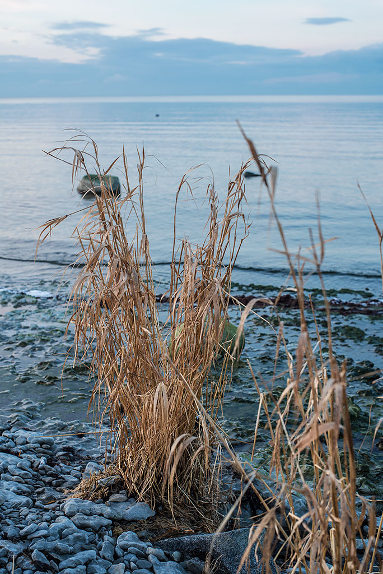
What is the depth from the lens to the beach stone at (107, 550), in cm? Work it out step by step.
Edges: (107, 540), (107, 560)
Real size across the view ≈ 9.0 cm
Size in pixels = 560 − 540 = 20 px
Focal length ≈ 510 px
Depth = focal length × real size / size in pixels = 510 × 9.0 / 20 = 229.5 cm
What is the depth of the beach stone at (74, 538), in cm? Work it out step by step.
Edges: (61, 539), (88, 536)
Real size across the view ≈ 12.6 cm
Size in pixels = √((88 − 61)² + (539 − 536)²) = 27 px
Depth = focal length × real size / size in pixels = 510 × 12.6 / 27 = 238.0 cm
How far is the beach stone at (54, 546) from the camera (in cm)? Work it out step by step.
Edges: (32, 544), (72, 550)
Real size across the view ≈ 17.9 cm
Size in pixels = √((72 − 32)² + (550 − 544)²) = 40 px
Depth = focal length × real size / size in pixels = 510 × 17.9 / 40 = 228.2 cm
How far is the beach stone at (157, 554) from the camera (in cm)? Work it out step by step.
Edges: (147, 548), (168, 559)
Real size across the view ≈ 10.7 cm
Size in pixels = √((168 − 147)² + (559 − 548)²) = 24 px
Depth = focal length × real size / size in pixels = 510 × 10.7 / 24 = 227.4 cm
